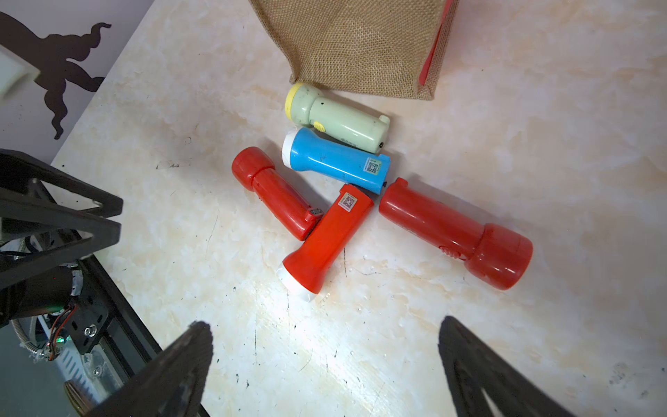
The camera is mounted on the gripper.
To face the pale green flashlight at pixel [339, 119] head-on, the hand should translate 1.4 centimeters right and 4.8 centimeters up.
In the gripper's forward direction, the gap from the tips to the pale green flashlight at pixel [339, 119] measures 20.6 centimeters.
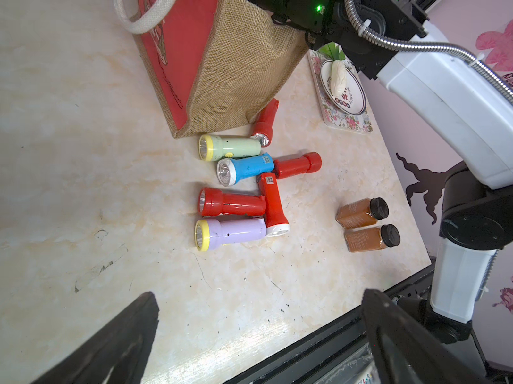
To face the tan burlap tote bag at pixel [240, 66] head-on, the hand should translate 2.5 centimeters left and 9.0 centimeters up.
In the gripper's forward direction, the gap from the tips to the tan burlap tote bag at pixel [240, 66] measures 28.8 centimeters.
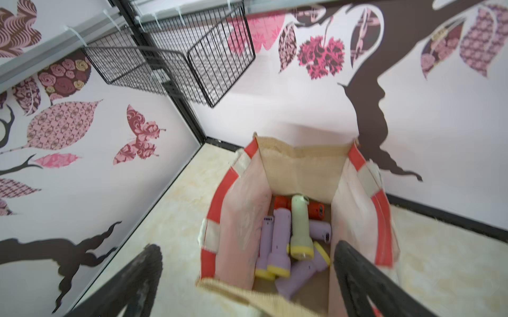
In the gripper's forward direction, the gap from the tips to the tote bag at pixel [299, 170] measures 23.9 centimeters.
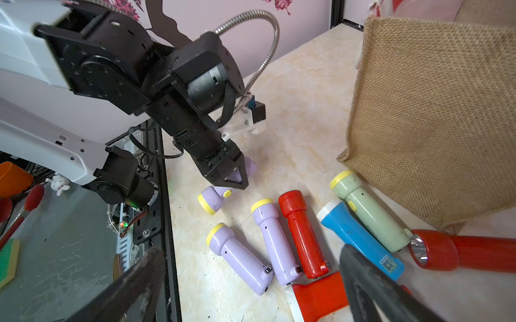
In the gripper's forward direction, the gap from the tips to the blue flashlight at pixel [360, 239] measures 11.9 centimeters.
